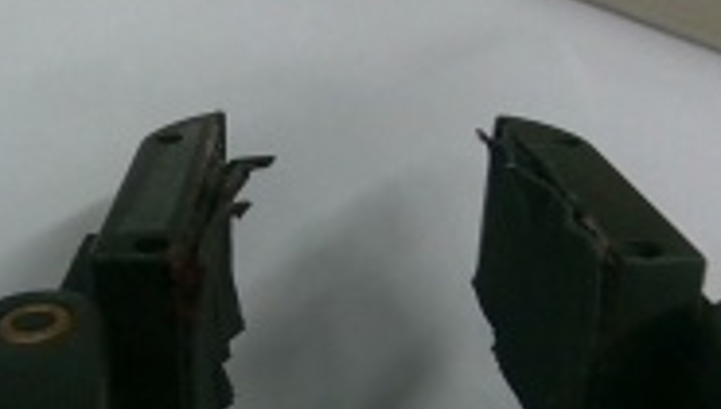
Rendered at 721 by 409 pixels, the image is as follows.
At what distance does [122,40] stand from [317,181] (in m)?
0.051

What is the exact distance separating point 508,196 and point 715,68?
0.343 ft

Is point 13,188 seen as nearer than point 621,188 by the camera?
No

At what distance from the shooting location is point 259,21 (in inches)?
6.93

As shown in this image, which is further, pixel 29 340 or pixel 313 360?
pixel 313 360

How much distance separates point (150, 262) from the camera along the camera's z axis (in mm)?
75

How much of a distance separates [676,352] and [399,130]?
0.095m

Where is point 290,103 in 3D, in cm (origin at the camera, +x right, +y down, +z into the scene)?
(-1.4, -2.0, 16.8)

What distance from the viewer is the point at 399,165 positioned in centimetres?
16.5

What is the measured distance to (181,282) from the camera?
0.077 m

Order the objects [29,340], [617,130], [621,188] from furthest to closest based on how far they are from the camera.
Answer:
[617,130] → [621,188] → [29,340]

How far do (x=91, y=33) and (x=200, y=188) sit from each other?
0.317 feet

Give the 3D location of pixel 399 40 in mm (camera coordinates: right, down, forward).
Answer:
(8, -35, 178)

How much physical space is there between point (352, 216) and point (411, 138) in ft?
0.068

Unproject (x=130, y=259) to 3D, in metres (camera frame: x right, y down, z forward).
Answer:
(-0.021, 0.005, 0.075)

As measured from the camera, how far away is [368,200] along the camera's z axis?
16.1cm

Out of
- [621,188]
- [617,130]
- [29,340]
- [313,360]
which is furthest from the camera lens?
[617,130]

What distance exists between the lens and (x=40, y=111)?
0.162 metres

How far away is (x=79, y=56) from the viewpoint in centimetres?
16.8

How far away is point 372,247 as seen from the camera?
157mm

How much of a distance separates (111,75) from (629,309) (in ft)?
0.396

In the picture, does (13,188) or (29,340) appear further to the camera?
(13,188)

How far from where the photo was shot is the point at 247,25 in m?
0.175
